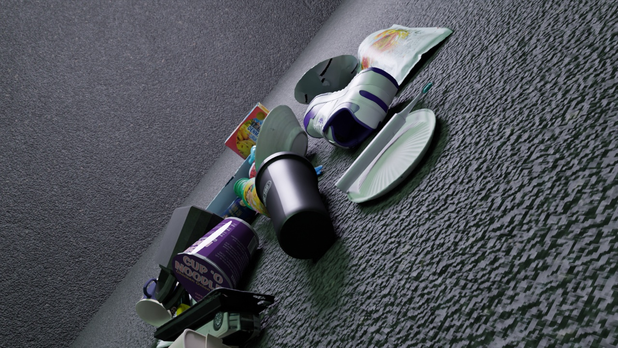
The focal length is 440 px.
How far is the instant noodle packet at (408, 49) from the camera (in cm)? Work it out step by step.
Opposite edges: (361, 69), (452, 31)
True size across the view: about 19.3 cm
Size in pixels = sqrt((452 - 361)^2 + (69 - 31)^2) = 99 px
Depth = focal length * true size / size in pixels = 440 * 19.3 / 99 = 85.8 cm
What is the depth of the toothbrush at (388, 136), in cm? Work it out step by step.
Opposite edges: (430, 82), (340, 189)
True size across the view: about 18.9 cm
Size in pixels = sqrt((430 - 340)^2 + (189 - 82)^2) = 140 px
Depth = focal length * true size / size in pixels = 440 * 18.9 / 140 = 59.4 cm
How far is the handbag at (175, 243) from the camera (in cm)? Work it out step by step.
Opposite edges: (205, 209), (160, 302)
True size across the view: about 20.8 cm
Size in pixels = sqrt((205 - 160)^2 + (302 - 209)^2) = 103 px
Depth = focal length * true size / size in pixels = 440 * 20.8 / 103 = 88.9 cm
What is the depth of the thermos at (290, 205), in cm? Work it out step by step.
Opposite edges: (276, 152), (312, 259)
True size across the view: about 16.8 cm
Size in pixels = sqrt((312 - 276)^2 + (259 - 152)^2) = 113 px
Depth = focal length * true size / size in pixels = 440 * 16.8 / 113 = 65.4 cm
